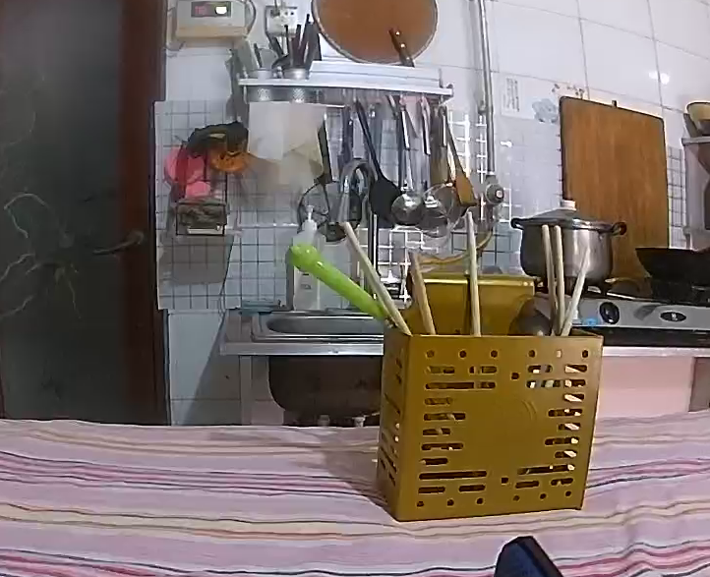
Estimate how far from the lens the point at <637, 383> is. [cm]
134.6 centimetres

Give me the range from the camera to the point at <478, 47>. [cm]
176.0 centimetres

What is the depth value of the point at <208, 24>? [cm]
158.2 centimetres

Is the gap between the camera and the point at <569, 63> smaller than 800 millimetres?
Nope

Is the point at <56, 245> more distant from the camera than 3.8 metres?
Nope

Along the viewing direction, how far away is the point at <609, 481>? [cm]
45.6 centimetres

